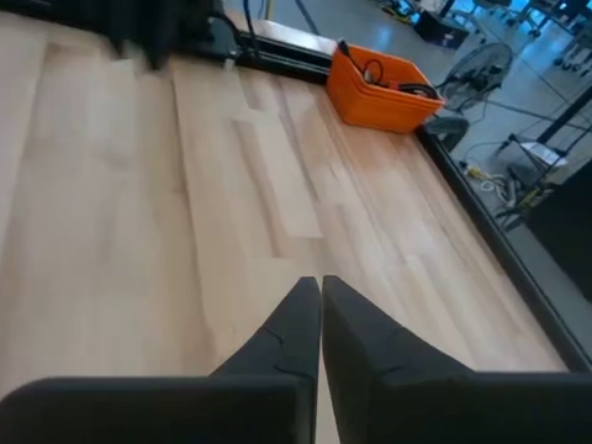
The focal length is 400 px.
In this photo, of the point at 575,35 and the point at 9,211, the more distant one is the point at 575,35.
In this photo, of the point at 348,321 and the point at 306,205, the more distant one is the point at 306,205.
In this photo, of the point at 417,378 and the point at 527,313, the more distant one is the point at 527,313.
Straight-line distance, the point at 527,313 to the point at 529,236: 2261 mm.
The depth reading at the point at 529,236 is 2429 mm.
